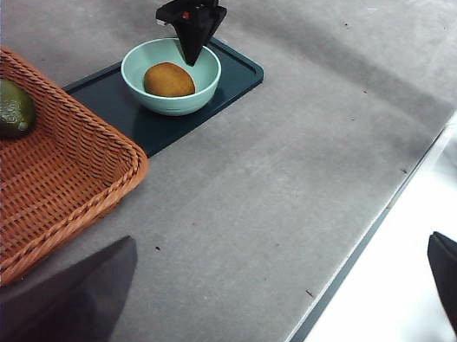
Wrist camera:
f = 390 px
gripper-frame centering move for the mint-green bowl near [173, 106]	13.7 cm to the left, 4.8 cm down
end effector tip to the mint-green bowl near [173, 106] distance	39.7 cm
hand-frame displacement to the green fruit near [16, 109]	28.6 cm to the left, 3.5 cm down, 30.4 cm forward
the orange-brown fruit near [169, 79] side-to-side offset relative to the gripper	14.6 cm to the left
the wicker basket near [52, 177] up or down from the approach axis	down
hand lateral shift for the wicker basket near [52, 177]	24.7 cm to the left
